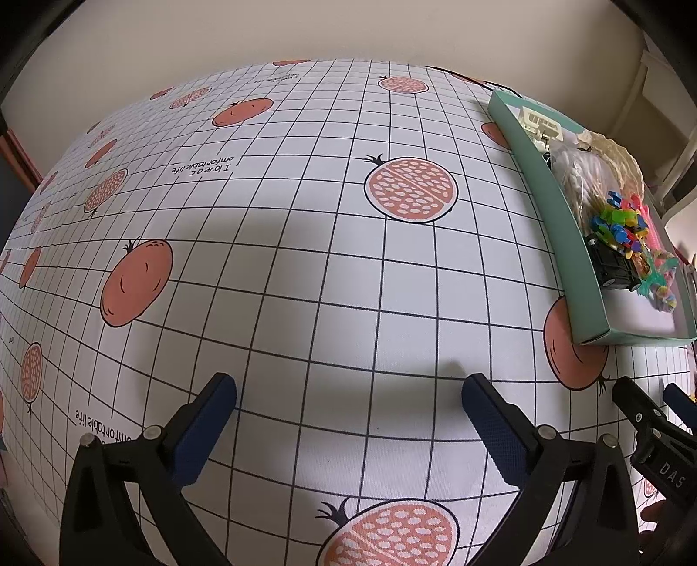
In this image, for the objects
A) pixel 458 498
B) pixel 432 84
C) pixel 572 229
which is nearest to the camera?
pixel 458 498

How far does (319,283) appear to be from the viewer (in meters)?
0.14

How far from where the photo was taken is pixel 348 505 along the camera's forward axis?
9.1 centimetres

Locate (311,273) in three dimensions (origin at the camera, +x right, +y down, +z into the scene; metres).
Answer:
(-0.020, -0.011, 0.139)

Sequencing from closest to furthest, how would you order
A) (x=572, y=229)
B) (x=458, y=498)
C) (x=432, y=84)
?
(x=458, y=498) → (x=572, y=229) → (x=432, y=84)

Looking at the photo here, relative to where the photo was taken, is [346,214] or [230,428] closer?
[230,428]

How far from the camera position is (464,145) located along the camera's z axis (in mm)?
196

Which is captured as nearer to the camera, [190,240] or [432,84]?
[190,240]

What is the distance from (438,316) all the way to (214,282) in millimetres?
122

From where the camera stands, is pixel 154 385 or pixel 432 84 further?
pixel 432 84

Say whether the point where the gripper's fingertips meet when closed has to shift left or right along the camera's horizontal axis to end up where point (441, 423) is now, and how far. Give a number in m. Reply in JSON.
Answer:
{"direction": "right", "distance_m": 0.043}

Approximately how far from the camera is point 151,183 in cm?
18.0

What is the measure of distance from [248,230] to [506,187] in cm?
19.4

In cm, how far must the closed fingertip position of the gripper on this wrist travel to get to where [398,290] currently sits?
4.5

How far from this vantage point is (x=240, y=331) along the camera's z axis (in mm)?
125

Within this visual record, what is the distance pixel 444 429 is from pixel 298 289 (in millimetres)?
100

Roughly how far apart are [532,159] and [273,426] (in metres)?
0.26

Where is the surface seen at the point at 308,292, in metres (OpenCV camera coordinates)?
(-0.020, 0.000, 0.134)

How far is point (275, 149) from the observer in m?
0.19

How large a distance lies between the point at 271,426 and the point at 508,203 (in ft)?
0.69

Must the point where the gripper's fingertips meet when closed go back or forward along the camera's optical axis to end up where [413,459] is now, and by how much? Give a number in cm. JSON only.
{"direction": "back", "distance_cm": 2.9}

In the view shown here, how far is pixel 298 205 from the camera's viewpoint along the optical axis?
16.0 cm

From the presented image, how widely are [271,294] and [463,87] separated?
1.250 feet

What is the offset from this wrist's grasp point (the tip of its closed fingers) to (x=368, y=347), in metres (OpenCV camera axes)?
(0.009, -0.010, -0.007)

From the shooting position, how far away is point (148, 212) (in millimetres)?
163

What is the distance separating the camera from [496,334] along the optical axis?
0.419 feet

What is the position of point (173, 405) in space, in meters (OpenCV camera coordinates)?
(-0.089, 0.057, 0.107)
